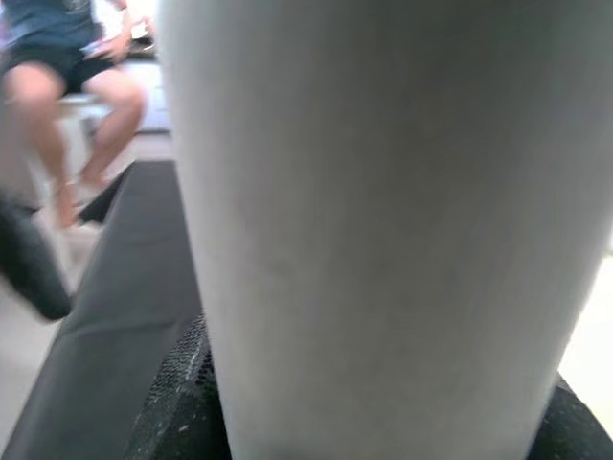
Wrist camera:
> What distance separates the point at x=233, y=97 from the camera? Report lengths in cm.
3.8
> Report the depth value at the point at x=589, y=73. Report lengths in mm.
33
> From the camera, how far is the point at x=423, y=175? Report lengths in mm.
36
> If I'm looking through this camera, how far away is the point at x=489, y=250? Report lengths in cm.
3.9
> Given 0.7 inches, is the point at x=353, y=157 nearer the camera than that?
no
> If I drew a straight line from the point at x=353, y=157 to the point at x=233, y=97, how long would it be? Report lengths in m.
0.013
